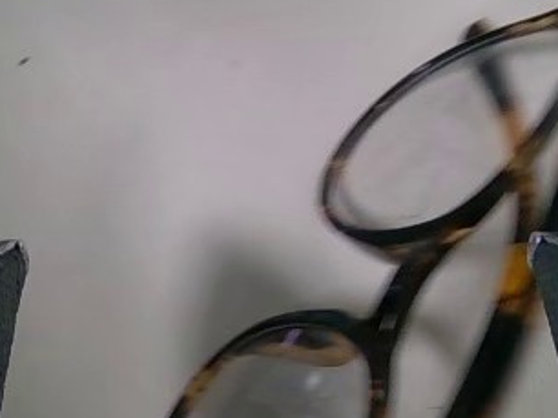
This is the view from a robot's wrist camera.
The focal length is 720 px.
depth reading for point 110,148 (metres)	0.16
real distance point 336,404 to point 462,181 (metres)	0.05
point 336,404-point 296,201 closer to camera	point 336,404
